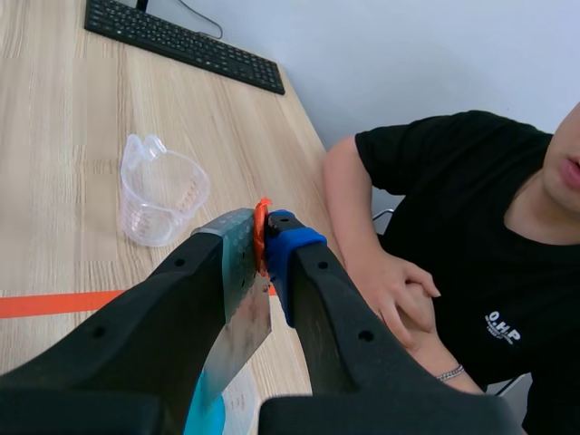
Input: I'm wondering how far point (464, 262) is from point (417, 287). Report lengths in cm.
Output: 10.6
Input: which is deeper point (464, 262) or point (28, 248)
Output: point (464, 262)
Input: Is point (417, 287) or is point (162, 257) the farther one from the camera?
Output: point (417, 287)
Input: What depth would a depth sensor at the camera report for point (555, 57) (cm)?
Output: 73.1
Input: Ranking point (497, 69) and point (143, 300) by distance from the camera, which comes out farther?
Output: point (497, 69)
